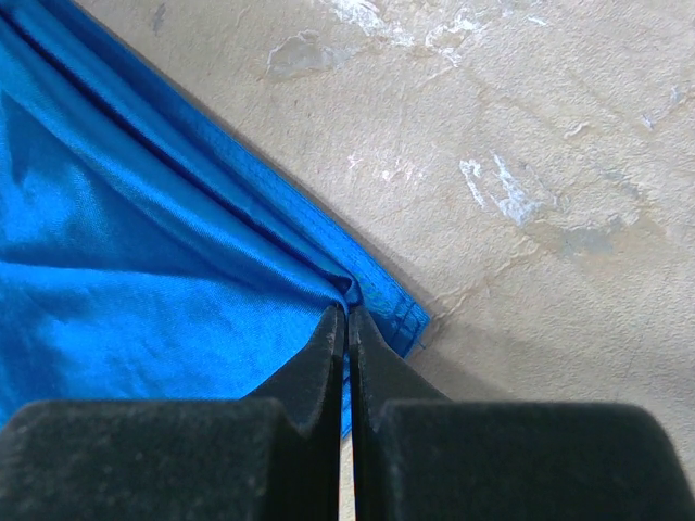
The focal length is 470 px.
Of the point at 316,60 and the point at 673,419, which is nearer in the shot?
the point at 673,419

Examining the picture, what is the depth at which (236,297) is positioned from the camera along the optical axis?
0.558ft

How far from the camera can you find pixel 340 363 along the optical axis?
10.2 cm

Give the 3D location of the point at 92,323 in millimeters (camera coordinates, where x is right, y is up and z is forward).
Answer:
(-109, -27, 202)

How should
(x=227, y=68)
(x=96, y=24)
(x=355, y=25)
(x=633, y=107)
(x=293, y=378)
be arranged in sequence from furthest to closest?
(x=96, y=24), (x=227, y=68), (x=355, y=25), (x=633, y=107), (x=293, y=378)

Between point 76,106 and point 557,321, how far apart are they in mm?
188

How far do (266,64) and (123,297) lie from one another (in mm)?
108

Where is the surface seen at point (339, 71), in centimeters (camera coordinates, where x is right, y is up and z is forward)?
(-0.3, 5.9, 14.7)

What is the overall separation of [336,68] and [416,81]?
0.027 metres

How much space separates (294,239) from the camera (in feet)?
0.517

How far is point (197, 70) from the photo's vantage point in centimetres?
17.0

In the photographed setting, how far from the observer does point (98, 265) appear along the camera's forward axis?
0.194 meters

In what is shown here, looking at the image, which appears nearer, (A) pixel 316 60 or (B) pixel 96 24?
(A) pixel 316 60

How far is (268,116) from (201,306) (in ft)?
0.241

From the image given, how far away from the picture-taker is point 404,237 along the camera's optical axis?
0.144 metres

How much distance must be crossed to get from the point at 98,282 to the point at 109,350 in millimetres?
30

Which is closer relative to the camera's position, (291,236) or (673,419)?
(673,419)

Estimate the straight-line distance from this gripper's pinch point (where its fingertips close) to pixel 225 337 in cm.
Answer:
5.3

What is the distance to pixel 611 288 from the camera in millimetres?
122

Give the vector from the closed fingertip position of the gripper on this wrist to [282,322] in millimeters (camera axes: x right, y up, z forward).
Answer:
(-22, -4, 15)

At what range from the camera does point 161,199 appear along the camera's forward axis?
0.556 ft

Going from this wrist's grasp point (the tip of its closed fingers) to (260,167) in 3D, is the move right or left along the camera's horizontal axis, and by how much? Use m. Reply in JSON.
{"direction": "left", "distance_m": 0.029}

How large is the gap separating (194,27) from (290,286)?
9.8 cm

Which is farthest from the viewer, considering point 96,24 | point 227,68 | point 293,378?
point 96,24

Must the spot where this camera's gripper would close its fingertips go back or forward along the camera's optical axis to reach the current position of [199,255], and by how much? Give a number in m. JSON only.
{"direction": "forward", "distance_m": 0.022}

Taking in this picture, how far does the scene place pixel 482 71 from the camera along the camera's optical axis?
13.0cm

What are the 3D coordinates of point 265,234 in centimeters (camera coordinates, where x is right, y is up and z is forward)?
(-2.8, 0.9, 16.2)
